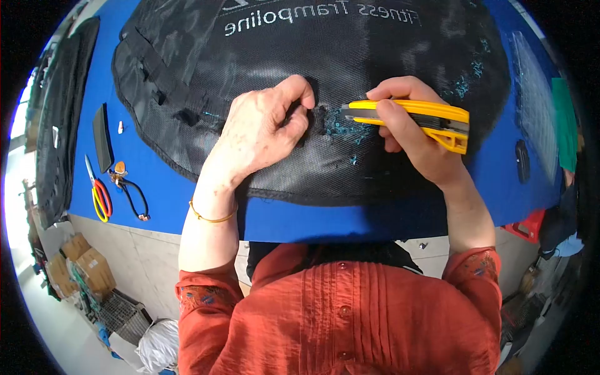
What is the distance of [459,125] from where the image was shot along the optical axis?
0.11 m

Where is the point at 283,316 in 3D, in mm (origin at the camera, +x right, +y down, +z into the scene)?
(-15, 132, 178)

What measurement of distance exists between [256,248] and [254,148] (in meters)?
0.33

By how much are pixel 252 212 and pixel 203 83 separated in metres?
0.21

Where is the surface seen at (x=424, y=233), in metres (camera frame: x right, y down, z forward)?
(0.231, 0.069, 0.287)

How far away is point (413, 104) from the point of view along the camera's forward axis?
131 millimetres

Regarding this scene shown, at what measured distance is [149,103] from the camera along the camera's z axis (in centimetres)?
22.1

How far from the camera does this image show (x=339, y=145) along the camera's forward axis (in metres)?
0.23

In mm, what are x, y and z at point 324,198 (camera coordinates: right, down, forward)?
(36, 4, 262)

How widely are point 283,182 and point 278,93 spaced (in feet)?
0.41

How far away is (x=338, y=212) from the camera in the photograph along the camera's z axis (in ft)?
0.89

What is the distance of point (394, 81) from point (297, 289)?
24.2 cm

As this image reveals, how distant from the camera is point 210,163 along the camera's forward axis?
19.3 cm

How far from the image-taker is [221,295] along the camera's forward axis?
8.97 inches

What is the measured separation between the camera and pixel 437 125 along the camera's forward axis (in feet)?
0.39

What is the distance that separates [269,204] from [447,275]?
1.046 feet

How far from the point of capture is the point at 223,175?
0.611ft
